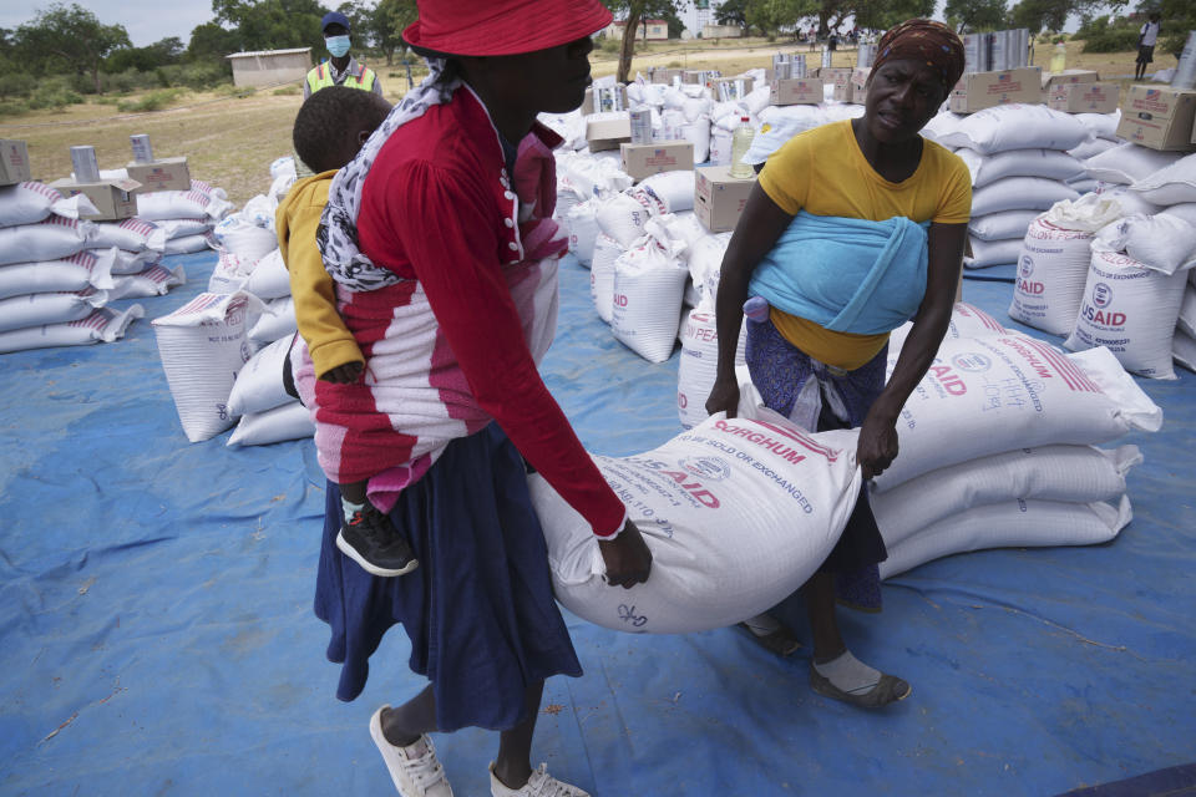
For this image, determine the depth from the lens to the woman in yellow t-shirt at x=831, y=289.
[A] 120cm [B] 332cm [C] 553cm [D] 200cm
[D] 200cm

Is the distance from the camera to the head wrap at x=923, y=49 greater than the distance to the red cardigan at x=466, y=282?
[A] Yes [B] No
[A] Yes

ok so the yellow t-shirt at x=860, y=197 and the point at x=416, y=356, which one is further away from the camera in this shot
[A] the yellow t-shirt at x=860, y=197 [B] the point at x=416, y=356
[A] the yellow t-shirt at x=860, y=197

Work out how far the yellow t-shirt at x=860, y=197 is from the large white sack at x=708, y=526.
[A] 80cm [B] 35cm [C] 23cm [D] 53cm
[A] 80cm

